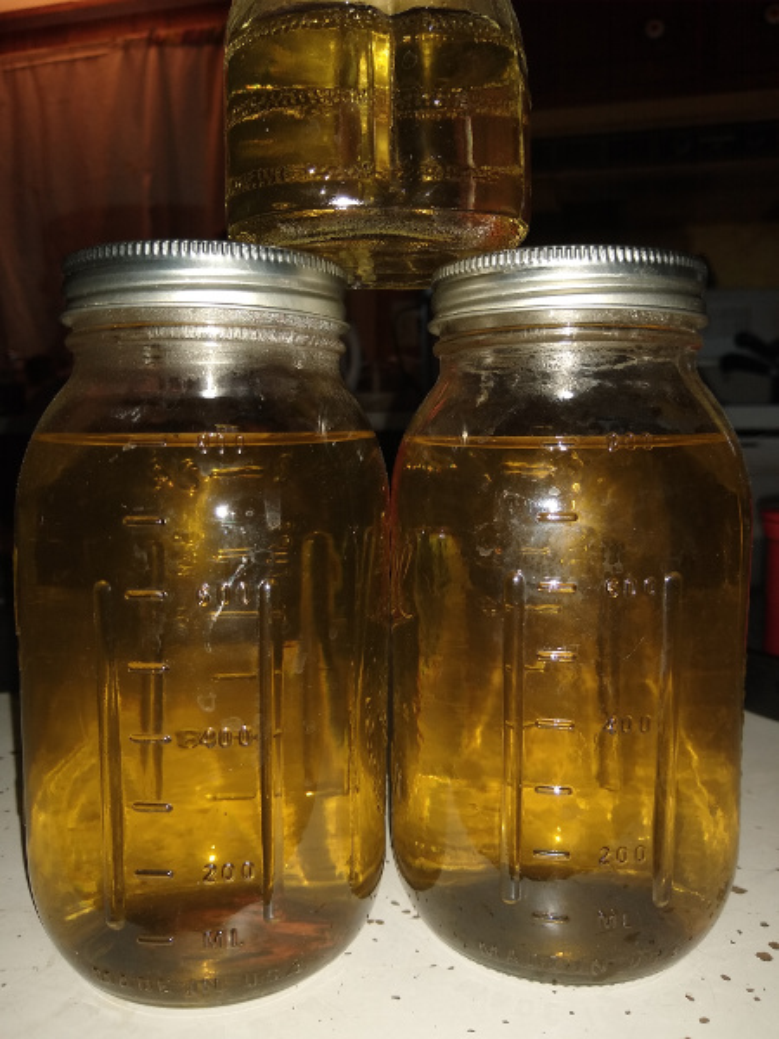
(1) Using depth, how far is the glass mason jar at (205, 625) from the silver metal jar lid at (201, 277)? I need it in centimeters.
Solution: 8.4 cm
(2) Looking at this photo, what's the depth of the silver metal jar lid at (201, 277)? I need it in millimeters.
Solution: 324 mm
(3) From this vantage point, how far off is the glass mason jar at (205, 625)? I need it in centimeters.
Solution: 33.5 cm
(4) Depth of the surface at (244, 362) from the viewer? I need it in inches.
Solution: 13.5 in
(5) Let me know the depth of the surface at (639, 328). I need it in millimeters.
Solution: 345 mm
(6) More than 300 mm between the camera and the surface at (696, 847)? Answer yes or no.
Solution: yes
